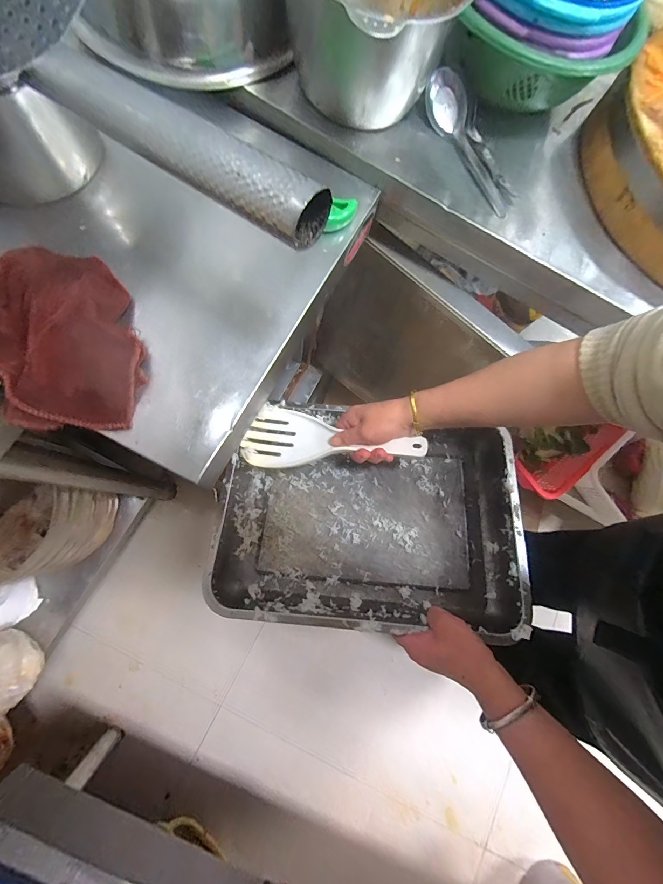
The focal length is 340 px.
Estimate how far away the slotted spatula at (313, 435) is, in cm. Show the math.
Opposite edges: (249, 426), (425, 456)
Real size across the line of sight ≈ 24.5 cm
Size in pixels = sqrt((425 - 249)^2 + (456 - 426)^2) = 179 px
Depth = focal length * real size / size in pixels = 340 * 24.5 / 179 = 46.5 cm
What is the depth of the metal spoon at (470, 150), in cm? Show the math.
Opposite edges: (437, 68), (500, 219)
Real size across the line of sight ≈ 18.5 cm
Size in pixels = sqrt((500 - 437)^2 + (219 - 68)^2) = 164 px
Depth = focal length * real size / size in pixels = 340 * 18.5 / 164 = 38.4 cm
